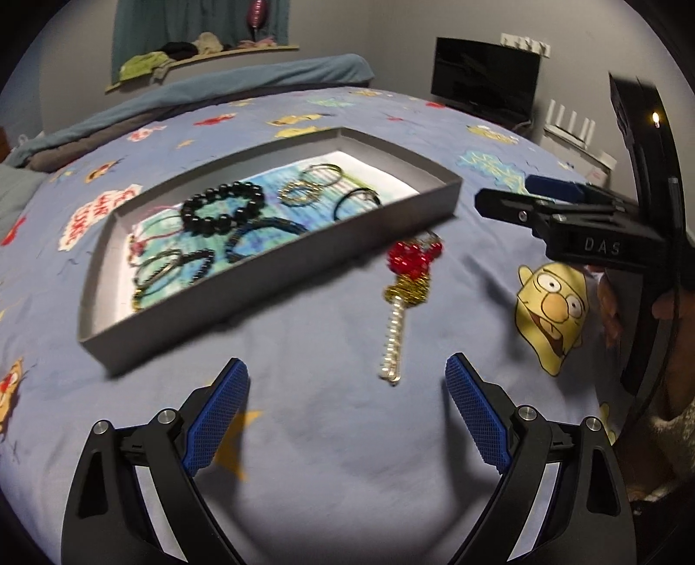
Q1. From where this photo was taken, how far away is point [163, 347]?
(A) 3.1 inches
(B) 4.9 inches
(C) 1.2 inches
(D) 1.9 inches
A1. (B)

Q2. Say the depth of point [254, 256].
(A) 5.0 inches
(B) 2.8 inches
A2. (A)

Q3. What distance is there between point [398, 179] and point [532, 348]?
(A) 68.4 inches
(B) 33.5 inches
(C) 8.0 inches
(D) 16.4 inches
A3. (C)

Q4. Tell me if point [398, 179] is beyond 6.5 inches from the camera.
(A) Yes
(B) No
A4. (A)

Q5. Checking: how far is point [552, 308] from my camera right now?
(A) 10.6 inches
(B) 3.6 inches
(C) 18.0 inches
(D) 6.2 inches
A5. (D)

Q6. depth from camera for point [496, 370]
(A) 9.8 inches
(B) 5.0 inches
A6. (B)

